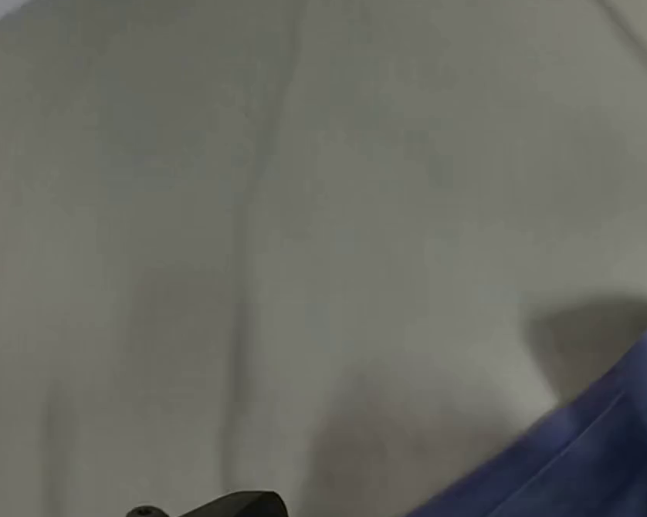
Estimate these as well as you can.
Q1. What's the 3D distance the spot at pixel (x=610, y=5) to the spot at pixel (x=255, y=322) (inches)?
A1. 12.7

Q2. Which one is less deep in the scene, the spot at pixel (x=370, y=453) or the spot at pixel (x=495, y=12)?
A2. spot at pixel (x=370, y=453)

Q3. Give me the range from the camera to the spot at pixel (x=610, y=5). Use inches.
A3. 9.7

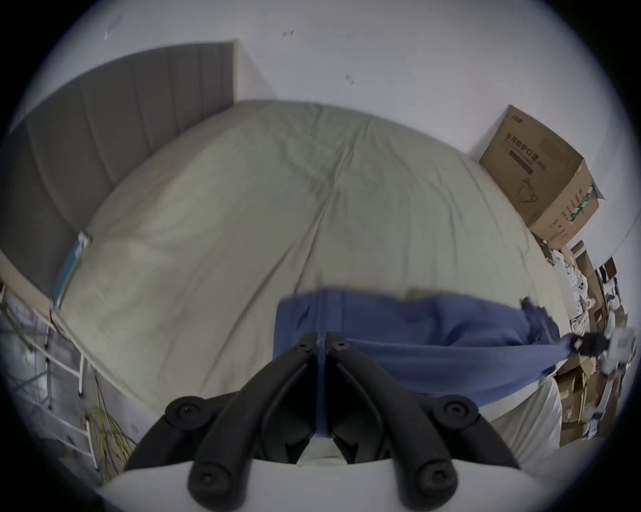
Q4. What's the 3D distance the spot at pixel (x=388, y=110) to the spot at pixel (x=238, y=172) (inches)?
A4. 35.3

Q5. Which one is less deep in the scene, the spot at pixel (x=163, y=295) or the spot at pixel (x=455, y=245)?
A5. spot at pixel (x=163, y=295)

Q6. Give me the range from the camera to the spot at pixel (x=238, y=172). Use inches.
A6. 12.8

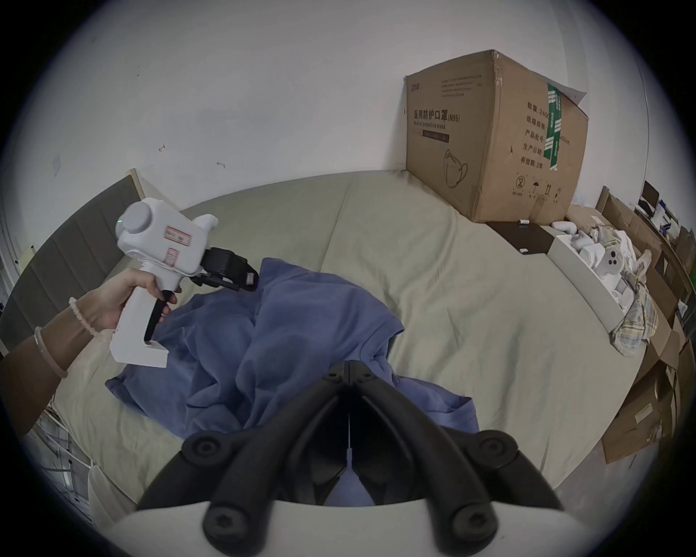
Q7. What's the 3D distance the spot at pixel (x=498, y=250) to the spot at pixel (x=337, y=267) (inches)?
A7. 14.9

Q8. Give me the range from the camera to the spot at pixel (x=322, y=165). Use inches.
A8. 35.1

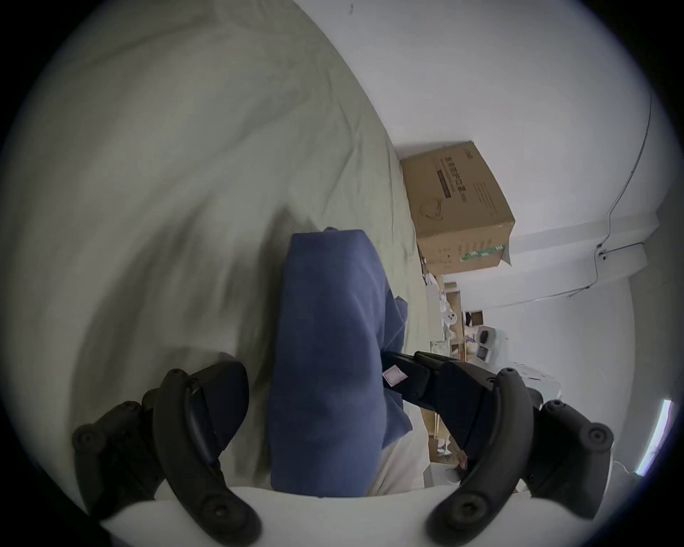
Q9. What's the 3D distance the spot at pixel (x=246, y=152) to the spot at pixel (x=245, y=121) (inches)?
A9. 1.2

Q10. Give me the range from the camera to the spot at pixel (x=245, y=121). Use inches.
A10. 4.4

